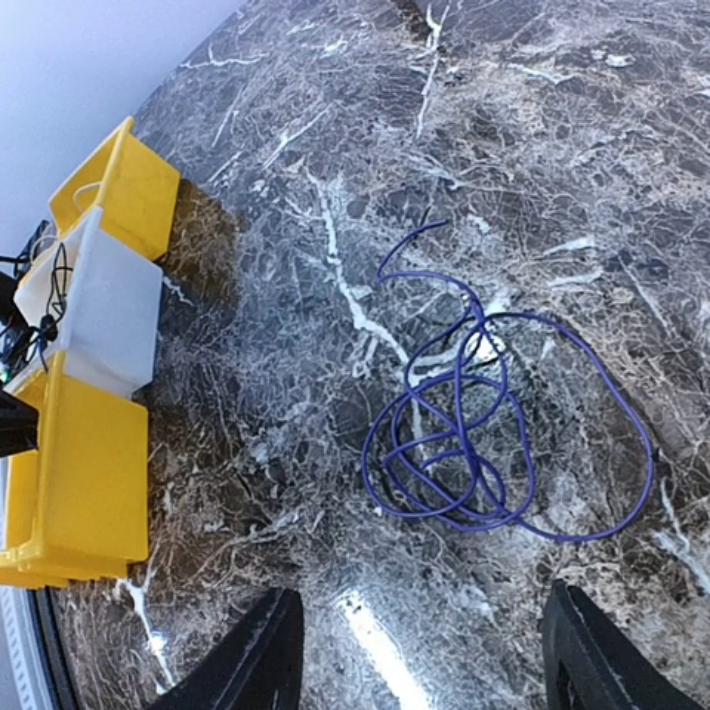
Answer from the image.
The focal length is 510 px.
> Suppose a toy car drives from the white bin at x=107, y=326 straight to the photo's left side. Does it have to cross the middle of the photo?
no
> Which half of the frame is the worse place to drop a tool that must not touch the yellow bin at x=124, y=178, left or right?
left
